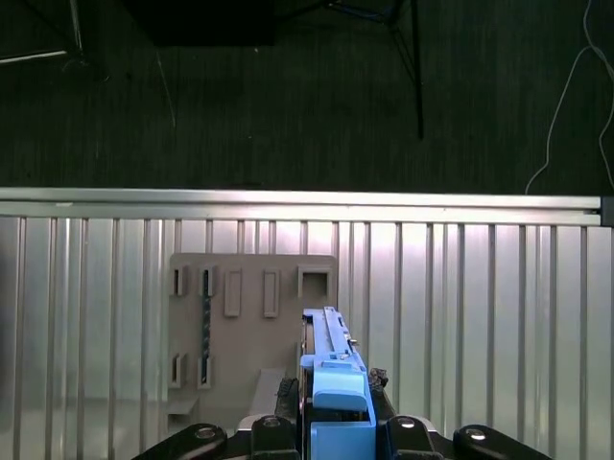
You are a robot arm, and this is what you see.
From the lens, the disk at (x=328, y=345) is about 18.3 cm away.
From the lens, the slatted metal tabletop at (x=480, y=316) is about 47.6 cm away.
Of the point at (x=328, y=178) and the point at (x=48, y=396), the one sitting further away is the point at (x=328, y=178).
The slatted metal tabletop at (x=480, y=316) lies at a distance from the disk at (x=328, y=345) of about 36.2 cm.
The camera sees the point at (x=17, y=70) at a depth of 125.1 cm.
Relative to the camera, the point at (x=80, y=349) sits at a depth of 47.2 cm.
